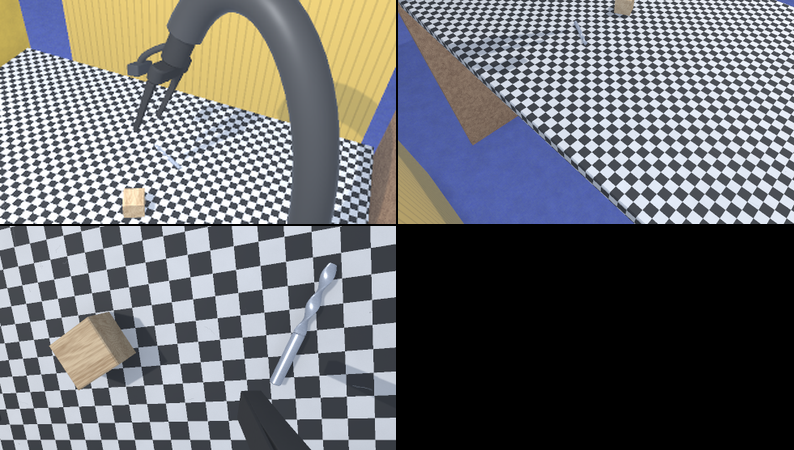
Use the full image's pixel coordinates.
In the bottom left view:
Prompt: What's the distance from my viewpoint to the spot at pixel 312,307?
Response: Approx. 0.260 m

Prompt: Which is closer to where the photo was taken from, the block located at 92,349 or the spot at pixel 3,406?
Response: The block located at 92,349

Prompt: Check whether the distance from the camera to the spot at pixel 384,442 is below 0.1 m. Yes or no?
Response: No

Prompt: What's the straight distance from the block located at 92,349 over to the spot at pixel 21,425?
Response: Approx. 0.163 m

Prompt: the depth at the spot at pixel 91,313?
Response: Approx. 0.290 m

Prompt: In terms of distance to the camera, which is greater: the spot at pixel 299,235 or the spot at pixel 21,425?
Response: The spot at pixel 21,425

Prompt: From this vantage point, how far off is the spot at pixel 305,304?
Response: Approx. 0.266 m

